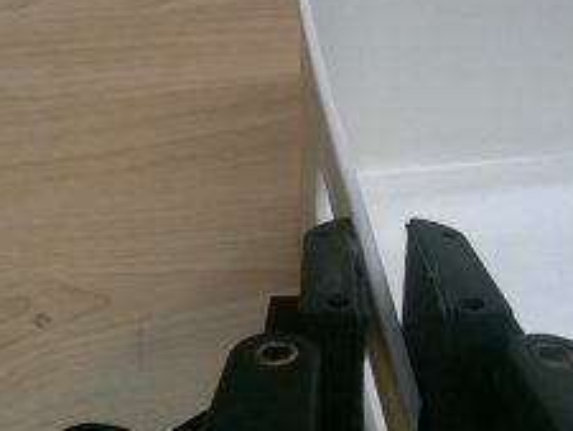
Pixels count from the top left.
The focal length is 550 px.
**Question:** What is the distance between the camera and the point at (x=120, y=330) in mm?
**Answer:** About 183 millimetres

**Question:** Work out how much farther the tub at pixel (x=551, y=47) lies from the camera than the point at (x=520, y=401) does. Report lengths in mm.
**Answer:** About 136 millimetres

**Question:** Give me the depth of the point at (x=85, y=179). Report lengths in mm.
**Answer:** About 220 millimetres

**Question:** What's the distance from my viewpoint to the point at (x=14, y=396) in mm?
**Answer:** About 170 millimetres

